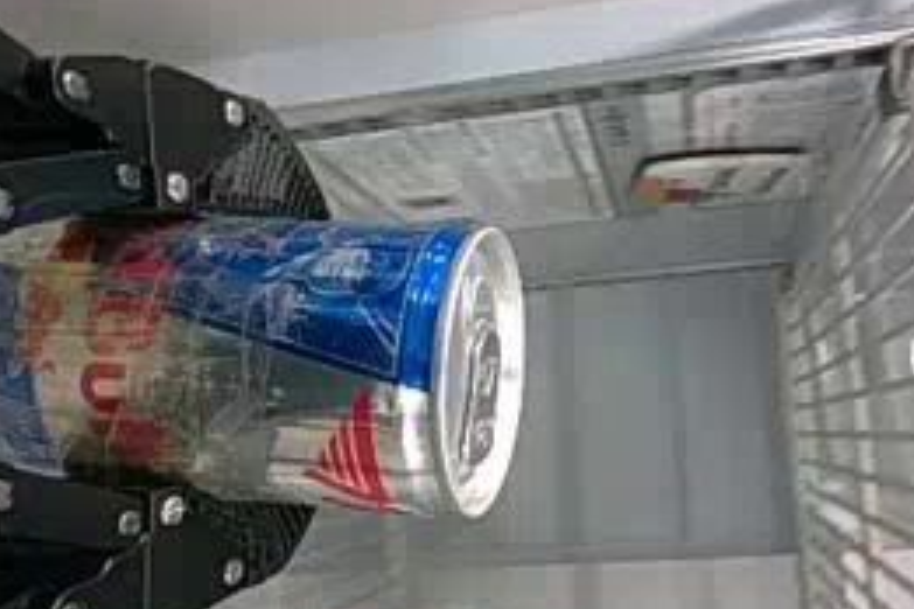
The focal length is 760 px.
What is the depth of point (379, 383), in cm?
12.3
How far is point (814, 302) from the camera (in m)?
0.409
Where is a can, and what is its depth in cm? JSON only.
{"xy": [264, 358], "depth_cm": 12.8}
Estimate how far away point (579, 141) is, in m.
0.283
